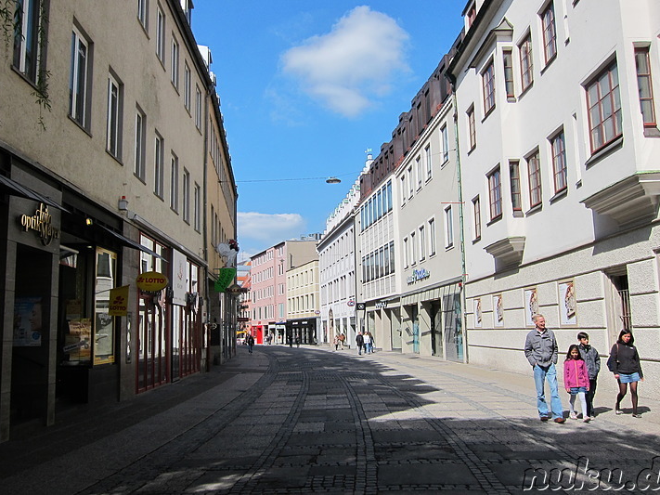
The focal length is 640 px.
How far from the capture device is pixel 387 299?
44705 mm

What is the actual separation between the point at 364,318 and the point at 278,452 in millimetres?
45288

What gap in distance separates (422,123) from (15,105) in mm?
28187

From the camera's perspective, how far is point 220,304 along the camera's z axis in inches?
1306

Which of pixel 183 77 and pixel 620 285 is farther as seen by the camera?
pixel 183 77

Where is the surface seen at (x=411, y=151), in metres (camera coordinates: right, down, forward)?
(4.78, -5.60, 37.72)

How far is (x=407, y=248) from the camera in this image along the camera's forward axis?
3965cm

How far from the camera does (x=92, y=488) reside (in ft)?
22.1

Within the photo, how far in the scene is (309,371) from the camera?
25286mm

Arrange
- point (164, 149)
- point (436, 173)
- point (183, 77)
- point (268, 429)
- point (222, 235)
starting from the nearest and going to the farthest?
point (268, 429)
point (164, 149)
point (183, 77)
point (436, 173)
point (222, 235)

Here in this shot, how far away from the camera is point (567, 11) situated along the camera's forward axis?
1647 cm

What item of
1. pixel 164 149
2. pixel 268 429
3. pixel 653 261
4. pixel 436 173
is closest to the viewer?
pixel 268 429

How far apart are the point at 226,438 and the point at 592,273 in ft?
32.8

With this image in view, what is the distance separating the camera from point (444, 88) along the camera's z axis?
101 ft

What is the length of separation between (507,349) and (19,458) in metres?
17.2

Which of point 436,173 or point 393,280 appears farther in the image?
point 393,280

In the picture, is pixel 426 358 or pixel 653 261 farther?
pixel 426 358

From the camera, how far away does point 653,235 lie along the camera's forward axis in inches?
501

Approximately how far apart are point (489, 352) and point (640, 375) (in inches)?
528

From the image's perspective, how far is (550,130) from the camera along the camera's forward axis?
17941 mm

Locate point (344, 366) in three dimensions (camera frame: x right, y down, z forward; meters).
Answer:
(0.64, 5.15, 27.89)

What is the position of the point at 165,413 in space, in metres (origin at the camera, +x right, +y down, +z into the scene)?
(-3.26, 3.30, 12.71)

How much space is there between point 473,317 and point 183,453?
62.9 ft
